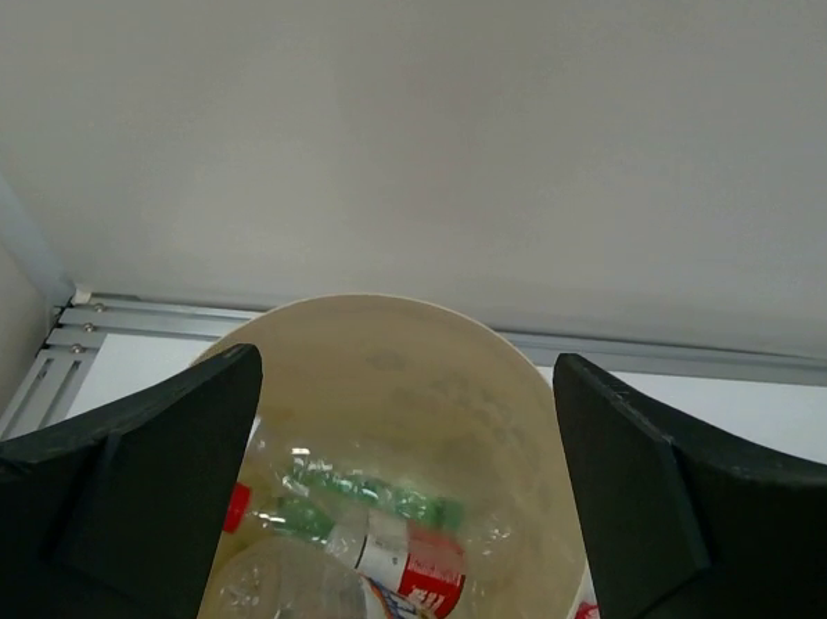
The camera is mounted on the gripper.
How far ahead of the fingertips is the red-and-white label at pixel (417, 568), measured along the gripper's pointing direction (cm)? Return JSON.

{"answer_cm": 1.6}

